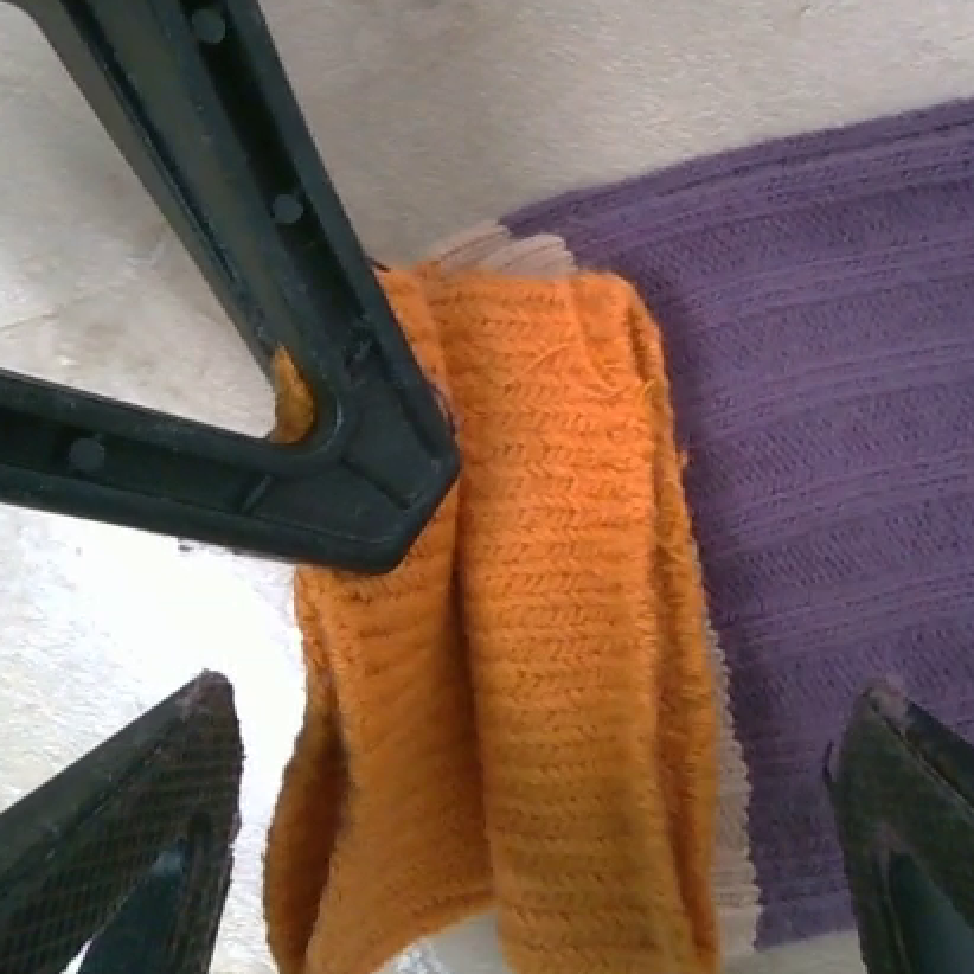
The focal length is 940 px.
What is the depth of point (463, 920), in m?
0.107
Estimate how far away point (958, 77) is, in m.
0.127
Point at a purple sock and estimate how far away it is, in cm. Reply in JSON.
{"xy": [968, 470], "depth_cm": 11.9}
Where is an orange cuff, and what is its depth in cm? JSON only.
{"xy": [541, 636], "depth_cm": 10.1}
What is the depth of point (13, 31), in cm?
14.8
